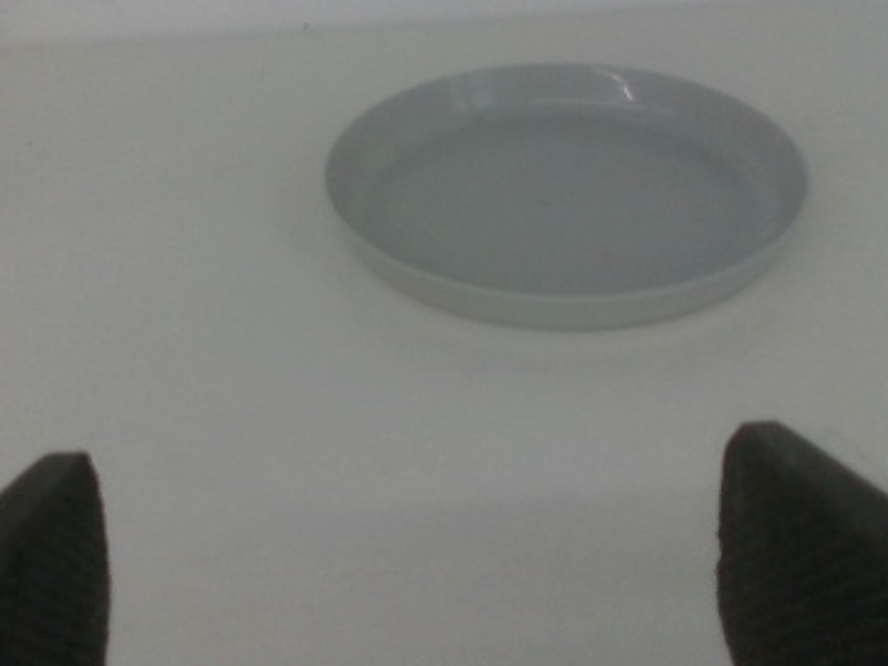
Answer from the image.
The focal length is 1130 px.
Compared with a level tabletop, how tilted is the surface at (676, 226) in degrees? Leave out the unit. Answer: 0
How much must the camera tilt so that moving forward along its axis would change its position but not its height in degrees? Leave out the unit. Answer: 37
